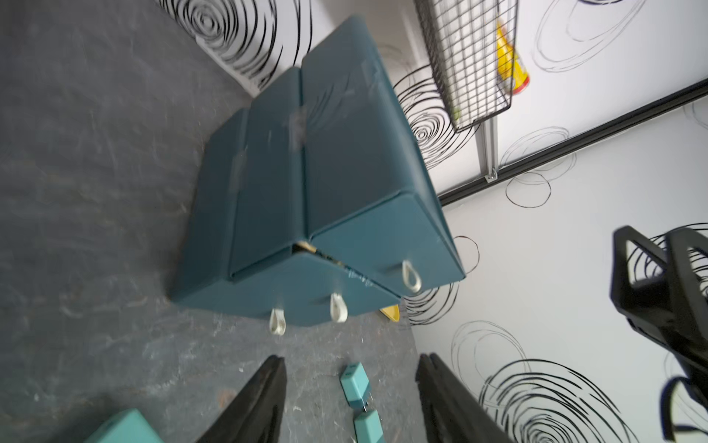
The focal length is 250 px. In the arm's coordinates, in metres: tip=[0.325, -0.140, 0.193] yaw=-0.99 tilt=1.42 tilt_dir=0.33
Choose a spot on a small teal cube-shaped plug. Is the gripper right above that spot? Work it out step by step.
Small teal cube-shaped plug: at (355, 380)
Where the gripper would land: (132, 416)
Error right in the picture ~ 0.267 m
Error up in the picture ~ 0.083 m
Picture right, in the arm's axes = (cos(yaw), sin(yaw)) = (cos(-0.99), sin(-0.99)) = (0.549, -0.836)
Picture up, in the arm's axes = (-sin(yaw), cos(yaw)) = (0.836, 0.549)
Move = error right * picture right + error up * picture up = 0.267 * (0.549, -0.836) + 0.083 * (0.836, 0.549) = (0.216, -0.178) m
Goal = tip + move = (0.325, -0.140) + (0.216, -0.178) = (0.541, -0.318) m
Distance to move = sqrt(0.216**2 + (-0.178)**2) = 0.280 m
Lined up (within 0.02 m)? 0.280 >= 0.02, so no
